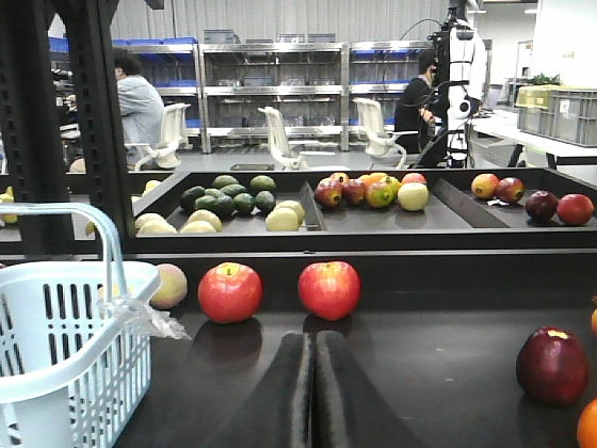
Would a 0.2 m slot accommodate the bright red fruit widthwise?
yep
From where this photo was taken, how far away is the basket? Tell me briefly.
Close to 0.392 m.
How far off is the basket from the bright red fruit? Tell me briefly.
~0.394 m
